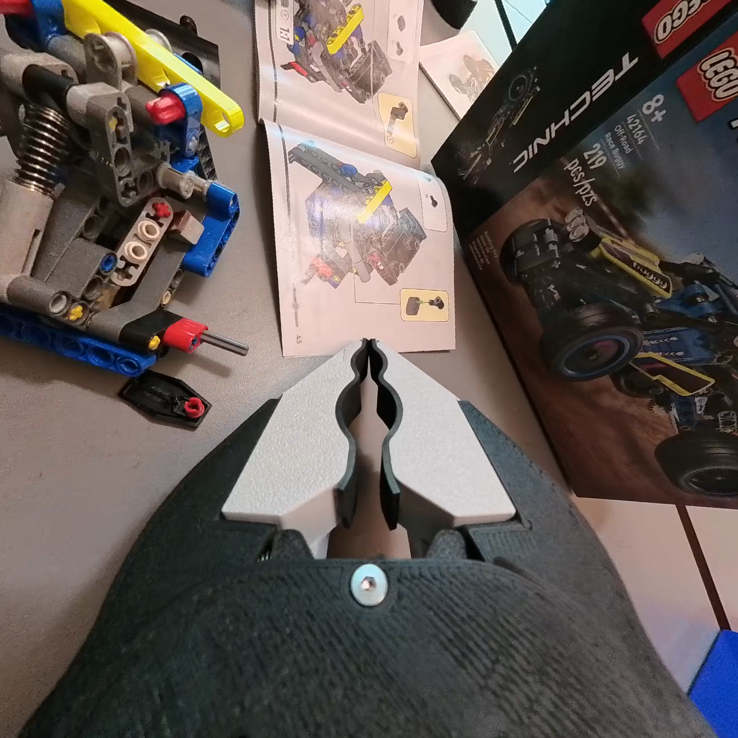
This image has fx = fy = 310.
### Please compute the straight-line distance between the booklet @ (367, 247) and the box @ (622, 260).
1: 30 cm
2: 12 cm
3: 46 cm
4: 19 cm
2

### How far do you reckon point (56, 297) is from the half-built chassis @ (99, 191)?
3 cm

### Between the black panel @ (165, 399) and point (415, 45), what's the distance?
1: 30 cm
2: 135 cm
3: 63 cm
1

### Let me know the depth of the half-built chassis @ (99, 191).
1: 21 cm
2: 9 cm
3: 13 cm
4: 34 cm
2

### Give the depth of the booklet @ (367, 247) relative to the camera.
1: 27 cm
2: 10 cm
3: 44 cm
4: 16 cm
4

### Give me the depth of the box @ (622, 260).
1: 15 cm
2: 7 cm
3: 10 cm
1

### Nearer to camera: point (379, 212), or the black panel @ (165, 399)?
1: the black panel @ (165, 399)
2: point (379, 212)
1

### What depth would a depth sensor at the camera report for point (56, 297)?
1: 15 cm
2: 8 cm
2

